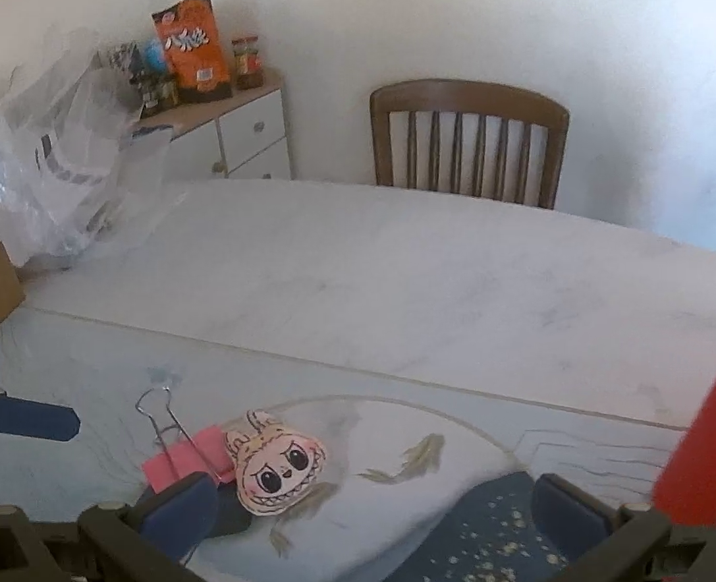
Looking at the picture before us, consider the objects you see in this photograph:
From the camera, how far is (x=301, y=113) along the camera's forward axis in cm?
124.1

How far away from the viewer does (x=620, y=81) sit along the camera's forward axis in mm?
921

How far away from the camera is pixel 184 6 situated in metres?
0.934

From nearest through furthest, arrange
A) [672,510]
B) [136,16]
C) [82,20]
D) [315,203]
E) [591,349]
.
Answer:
[672,510] < [591,349] < [315,203] < [82,20] < [136,16]

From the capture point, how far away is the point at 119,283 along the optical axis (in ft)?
1.495

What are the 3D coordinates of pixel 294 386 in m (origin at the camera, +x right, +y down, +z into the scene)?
(-0.043, 0.063, 0.321)

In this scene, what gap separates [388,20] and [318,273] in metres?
0.870

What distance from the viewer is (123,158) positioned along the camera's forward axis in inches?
25.11

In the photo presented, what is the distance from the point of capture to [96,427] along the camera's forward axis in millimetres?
298

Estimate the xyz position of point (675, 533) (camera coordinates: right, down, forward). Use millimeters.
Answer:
(61, 44, 71)

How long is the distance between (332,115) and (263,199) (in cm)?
72.5

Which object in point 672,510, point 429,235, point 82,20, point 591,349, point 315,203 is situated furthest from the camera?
point 82,20

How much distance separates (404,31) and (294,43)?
0.922 ft

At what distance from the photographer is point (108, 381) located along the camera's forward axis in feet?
1.103

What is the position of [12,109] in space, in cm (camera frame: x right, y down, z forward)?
(-37.8, -21.6, 41.6)

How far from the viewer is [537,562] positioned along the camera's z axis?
0.204m

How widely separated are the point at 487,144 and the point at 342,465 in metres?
1.010

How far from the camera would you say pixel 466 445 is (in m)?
0.271

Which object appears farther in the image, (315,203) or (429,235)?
(315,203)

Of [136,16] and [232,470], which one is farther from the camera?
[136,16]

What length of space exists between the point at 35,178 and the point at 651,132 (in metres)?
1.164

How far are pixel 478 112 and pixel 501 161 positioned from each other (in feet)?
0.442

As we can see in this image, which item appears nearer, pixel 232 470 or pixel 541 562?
pixel 541 562
